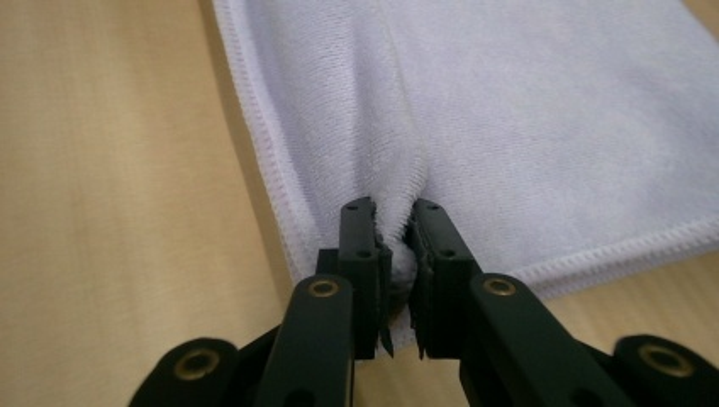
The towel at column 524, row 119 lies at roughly 164 millimetres from the camera.
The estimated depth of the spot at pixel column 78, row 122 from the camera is 149 millimetres.
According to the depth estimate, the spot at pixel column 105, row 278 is 130 millimetres from the camera.
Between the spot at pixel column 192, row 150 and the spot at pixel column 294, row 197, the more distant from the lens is the spot at pixel column 192, row 150.
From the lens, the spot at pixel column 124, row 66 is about 161 millimetres away.
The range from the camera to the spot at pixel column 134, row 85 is 159 millimetres.
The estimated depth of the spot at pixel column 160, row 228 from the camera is 139 millimetres.
